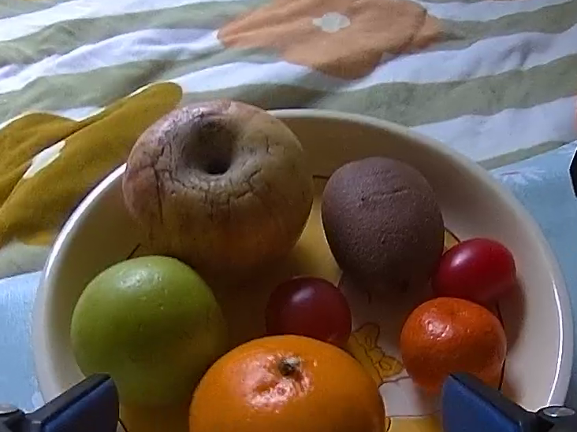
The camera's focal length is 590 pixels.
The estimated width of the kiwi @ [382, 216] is 4.7 centimetres.
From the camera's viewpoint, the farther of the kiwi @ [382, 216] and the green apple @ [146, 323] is the kiwi.
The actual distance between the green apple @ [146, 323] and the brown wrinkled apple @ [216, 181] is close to 5.6 centimetres.
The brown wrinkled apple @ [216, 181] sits 20.5 centimetres from the camera.
